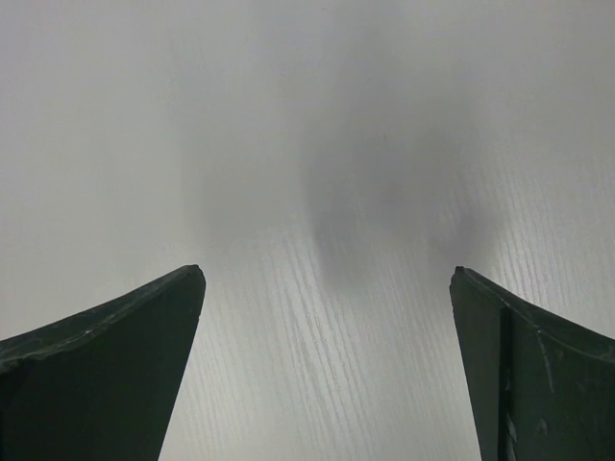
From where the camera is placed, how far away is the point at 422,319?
0.204 meters

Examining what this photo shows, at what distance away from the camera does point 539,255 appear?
18.6 cm

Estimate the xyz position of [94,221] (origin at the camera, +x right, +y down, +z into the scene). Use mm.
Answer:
(-127, -6, 257)

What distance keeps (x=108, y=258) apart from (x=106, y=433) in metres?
0.181

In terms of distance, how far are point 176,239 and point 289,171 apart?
0.078 m

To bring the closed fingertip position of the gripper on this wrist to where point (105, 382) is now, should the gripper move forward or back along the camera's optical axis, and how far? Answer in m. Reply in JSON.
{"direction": "back", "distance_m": 0.056}

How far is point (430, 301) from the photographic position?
0.202m

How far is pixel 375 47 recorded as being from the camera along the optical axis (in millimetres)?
201

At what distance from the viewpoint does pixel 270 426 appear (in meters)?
0.233

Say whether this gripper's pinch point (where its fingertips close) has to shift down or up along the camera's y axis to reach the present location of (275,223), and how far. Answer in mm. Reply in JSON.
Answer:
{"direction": "up", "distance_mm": 21}

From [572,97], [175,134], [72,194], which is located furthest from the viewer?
[72,194]

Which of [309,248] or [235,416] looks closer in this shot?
[309,248]

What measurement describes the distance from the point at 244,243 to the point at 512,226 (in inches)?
5.43

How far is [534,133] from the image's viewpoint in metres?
0.183

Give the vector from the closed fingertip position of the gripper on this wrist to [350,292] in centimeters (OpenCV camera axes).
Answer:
(1.7, 1.5, 6.4)

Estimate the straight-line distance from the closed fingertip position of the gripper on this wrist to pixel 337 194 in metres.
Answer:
0.073

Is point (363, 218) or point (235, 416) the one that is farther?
point (235, 416)

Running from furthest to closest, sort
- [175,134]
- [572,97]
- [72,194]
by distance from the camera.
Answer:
[72,194], [175,134], [572,97]

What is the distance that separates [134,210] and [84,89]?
0.257 ft

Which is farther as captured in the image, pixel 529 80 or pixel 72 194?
pixel 72 194

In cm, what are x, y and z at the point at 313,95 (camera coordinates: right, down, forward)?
(0.4, -7.0, 21.2)

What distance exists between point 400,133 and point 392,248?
57mm

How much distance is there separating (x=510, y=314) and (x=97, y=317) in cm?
9.7

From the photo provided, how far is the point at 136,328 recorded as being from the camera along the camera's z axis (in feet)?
0.349

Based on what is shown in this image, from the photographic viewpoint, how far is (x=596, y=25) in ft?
0.565

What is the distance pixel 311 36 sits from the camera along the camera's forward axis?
210 millimetres

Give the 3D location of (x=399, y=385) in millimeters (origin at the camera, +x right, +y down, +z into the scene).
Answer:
(48, 80, 210)
